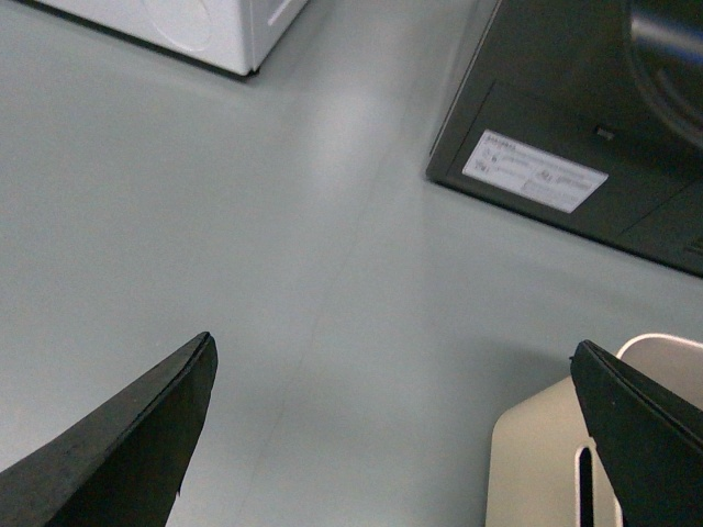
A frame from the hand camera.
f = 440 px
When point (604, 370) and point (120, 452) are compared by camera distance, the farther is point (604, 370).
The range from the camera to point (163, 402) is 0.076 metres.
The distance between the lens and point (654, 478) is 0.076 metres.
